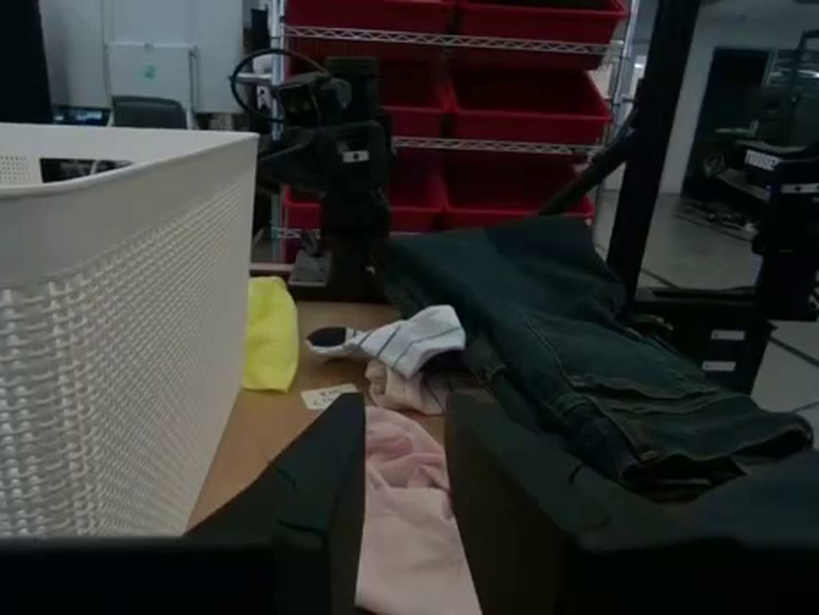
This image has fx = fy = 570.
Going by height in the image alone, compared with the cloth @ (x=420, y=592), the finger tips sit higher.
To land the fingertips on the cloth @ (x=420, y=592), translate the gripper 2.0 cm right, 17.5 cm down and 13.1 cm forward.
